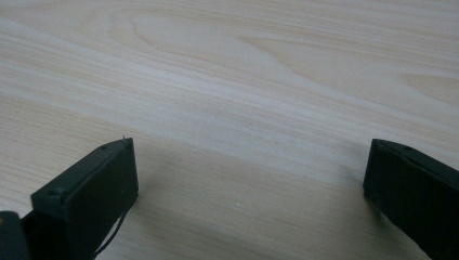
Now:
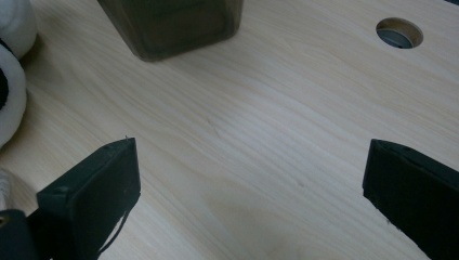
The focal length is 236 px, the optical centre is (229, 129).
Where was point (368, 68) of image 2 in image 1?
out of view
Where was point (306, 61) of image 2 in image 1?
out of view
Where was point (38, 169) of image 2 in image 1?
out of view
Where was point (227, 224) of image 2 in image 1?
[23, 20]
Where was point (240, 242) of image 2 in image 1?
[40, 29]
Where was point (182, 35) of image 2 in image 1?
out of view
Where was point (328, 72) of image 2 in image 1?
out of view
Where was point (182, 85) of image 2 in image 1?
out of view
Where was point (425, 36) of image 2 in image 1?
out of view
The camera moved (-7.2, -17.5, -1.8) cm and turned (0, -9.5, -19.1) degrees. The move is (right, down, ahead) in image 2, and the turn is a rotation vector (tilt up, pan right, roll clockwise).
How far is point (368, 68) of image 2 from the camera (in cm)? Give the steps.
In image 1: out of view, so can't triangulate
Depth ≈ 24.4 cm
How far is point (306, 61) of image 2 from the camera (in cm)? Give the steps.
In image 1: out of view, so can't triangulate
Depth ≈ 25.0 cm
